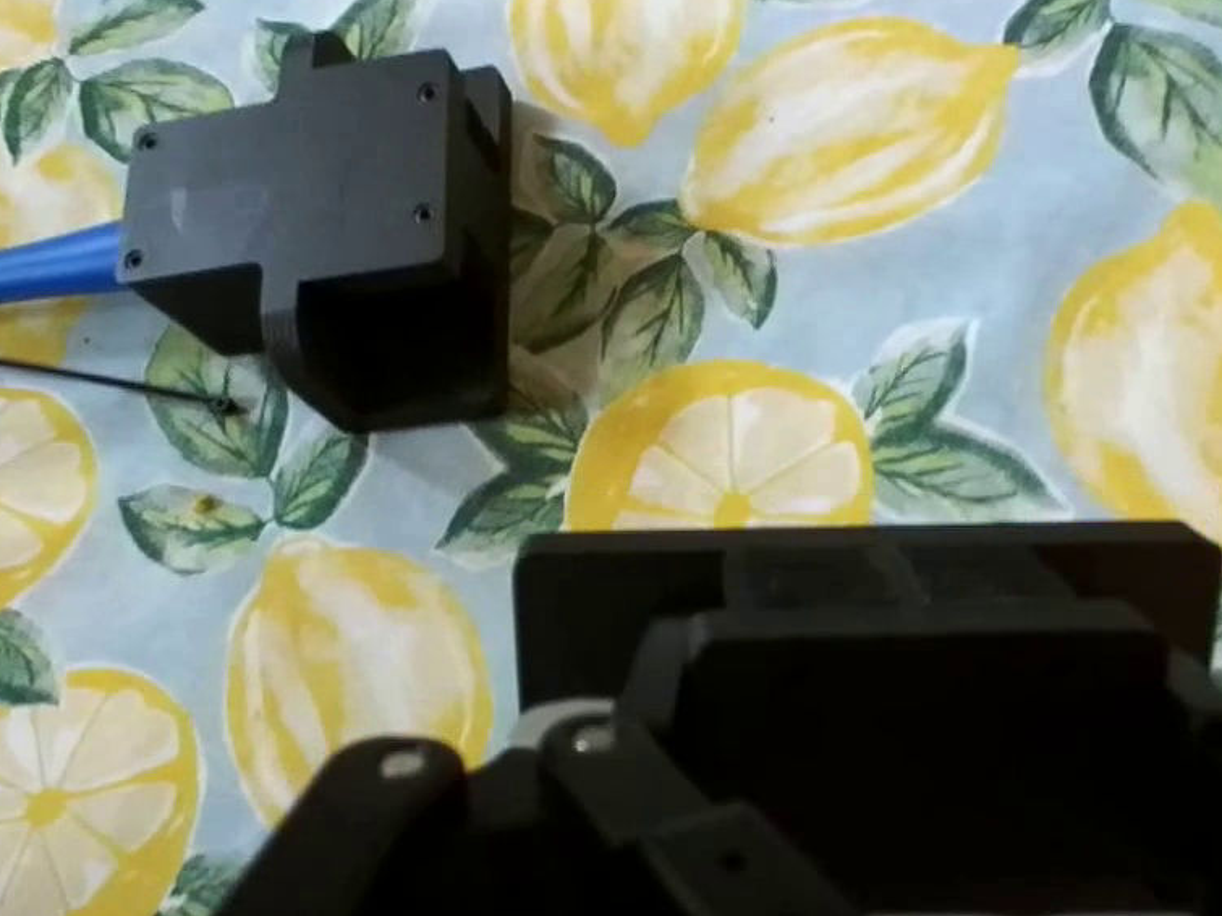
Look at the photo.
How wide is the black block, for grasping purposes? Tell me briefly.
The black block: about 96 mm.
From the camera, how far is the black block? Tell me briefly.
The black block sits about 287 mm away.
